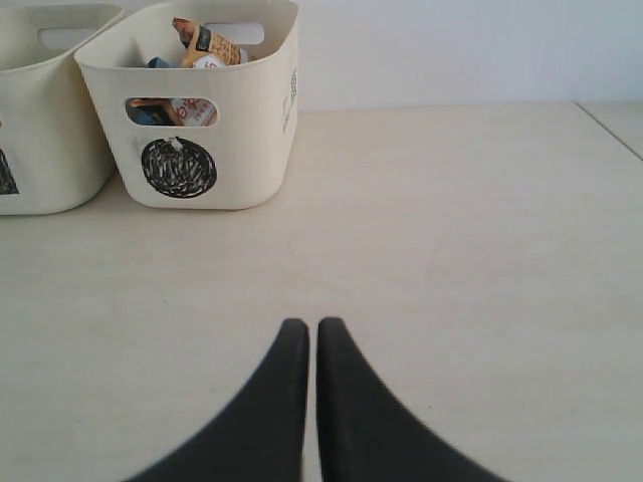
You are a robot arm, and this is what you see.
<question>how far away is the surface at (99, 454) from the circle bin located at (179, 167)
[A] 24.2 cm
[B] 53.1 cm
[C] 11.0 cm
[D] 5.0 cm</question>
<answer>A</answer>
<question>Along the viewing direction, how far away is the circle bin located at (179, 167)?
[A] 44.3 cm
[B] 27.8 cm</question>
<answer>A</answer>
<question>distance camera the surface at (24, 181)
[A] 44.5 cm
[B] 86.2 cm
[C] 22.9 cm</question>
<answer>A</answer>
